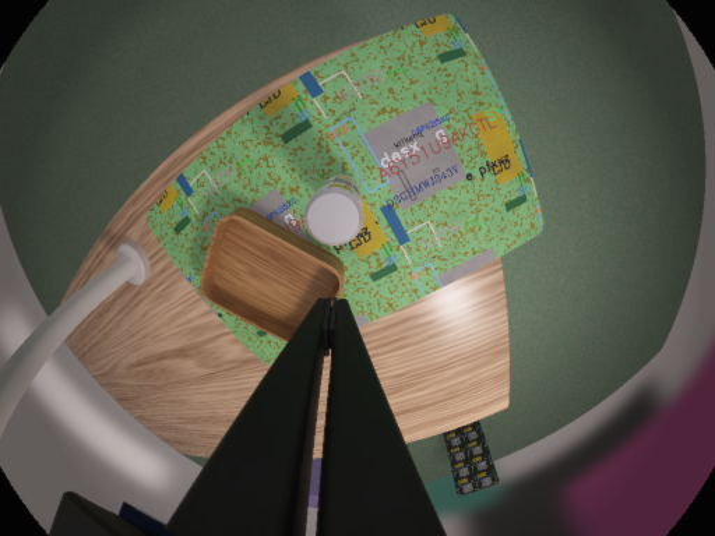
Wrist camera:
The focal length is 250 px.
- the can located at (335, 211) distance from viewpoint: 213mm
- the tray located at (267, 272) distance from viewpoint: 386mm
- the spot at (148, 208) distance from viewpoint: 334mm
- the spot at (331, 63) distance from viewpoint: 255mm
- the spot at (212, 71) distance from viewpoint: 810mm
